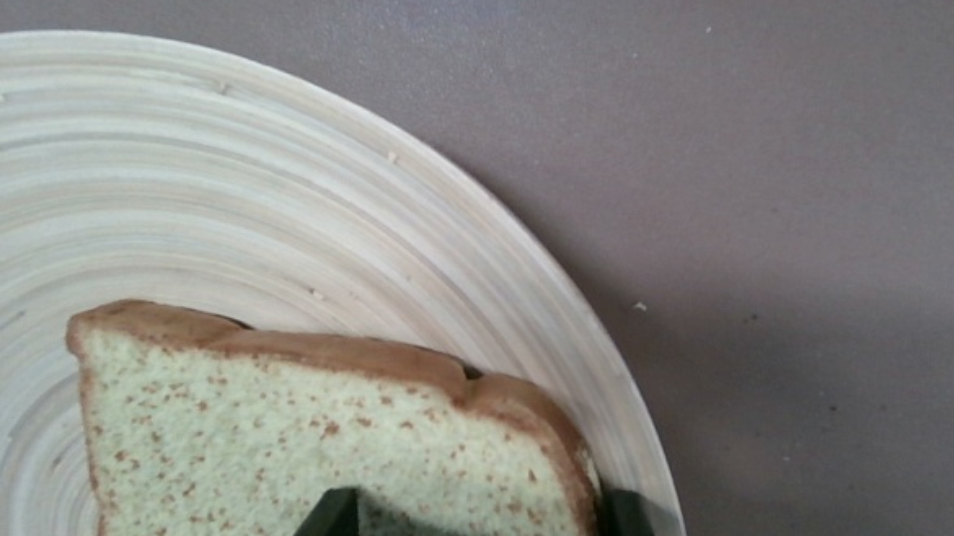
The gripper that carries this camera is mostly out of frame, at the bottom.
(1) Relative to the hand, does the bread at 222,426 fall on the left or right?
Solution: Left.
